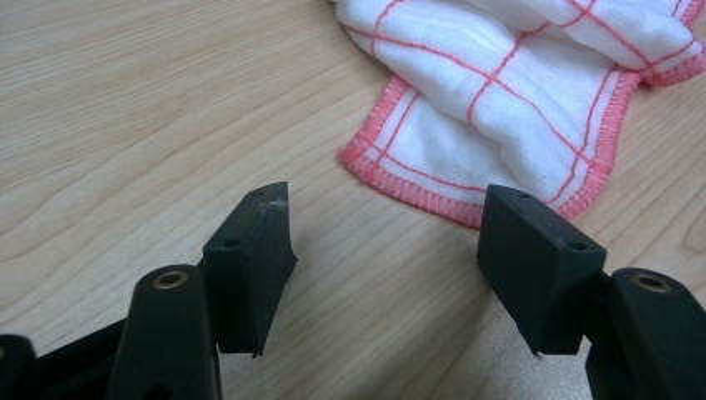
the cloth located at (518, 92)/the spot at (307, 20) farther from lens: spot at (307, 20)
depth to the spot at (455, 325) (centimetres): 10
Euclidean the spot at (260, 195)–the spot at (50, 180) (centimetres): 9
distance the cloth located at (518, 92) to the spot at (252, 345) (centimetres): 11
sensor-to-spot at (205, 225) distance (centimetres): 11
range to the spot at (260, 195) (centimetres): 9
measured depth of the spot at (50, 180) (centimetres): 12
